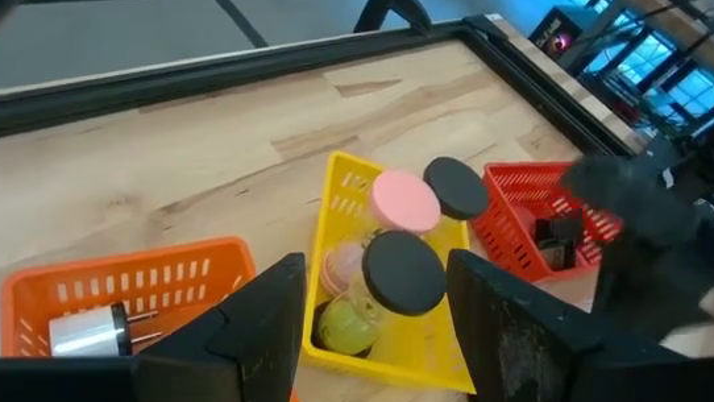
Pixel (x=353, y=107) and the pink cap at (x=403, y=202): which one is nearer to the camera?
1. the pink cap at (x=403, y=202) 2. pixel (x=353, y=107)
1

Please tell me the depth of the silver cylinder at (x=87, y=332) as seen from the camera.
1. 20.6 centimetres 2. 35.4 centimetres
1

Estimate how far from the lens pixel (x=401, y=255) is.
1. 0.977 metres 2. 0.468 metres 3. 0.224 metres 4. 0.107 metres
3

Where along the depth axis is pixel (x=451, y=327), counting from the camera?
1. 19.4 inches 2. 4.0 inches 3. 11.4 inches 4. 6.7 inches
3

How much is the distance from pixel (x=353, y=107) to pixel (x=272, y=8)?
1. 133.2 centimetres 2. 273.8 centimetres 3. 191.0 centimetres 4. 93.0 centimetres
3

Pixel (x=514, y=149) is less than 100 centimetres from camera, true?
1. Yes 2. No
1

